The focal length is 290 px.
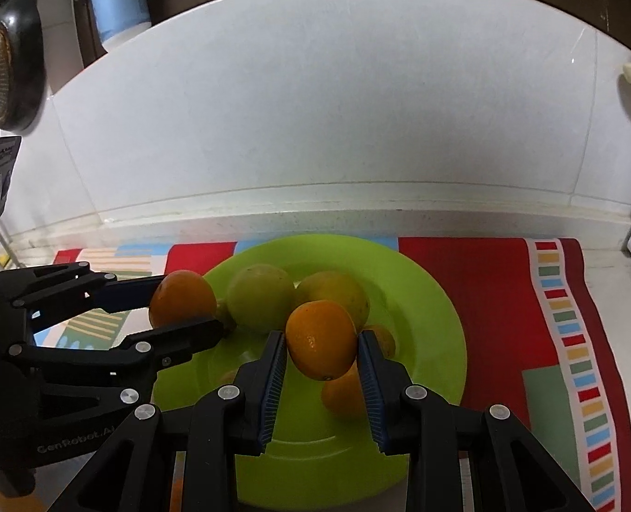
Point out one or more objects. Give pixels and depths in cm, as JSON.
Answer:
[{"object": "colourful striped mat", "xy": [563, 314], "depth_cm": 17.0}]

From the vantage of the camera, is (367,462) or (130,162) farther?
(130,162)

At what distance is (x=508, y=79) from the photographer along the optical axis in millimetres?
156

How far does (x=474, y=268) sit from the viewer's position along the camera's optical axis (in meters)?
0.215

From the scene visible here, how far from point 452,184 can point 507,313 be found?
123 mm

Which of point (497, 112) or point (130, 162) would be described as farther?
point (130, 162)

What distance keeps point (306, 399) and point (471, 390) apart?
108 millimetres

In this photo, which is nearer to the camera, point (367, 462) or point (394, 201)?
point (367, 462)

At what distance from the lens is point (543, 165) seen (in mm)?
195

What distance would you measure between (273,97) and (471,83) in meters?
0.159

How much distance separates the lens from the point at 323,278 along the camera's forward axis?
17.7cm

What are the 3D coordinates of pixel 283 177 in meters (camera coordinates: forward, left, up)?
(0.254, 0.030, 0.072)

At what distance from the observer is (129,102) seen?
209mm

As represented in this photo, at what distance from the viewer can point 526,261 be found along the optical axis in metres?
0.206

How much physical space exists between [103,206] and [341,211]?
0.317 m

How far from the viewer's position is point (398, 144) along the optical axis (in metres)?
0.218

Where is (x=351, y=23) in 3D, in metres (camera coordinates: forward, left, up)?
(0.156, -0.025, 0.170)

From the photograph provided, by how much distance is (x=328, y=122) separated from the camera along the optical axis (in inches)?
8.43
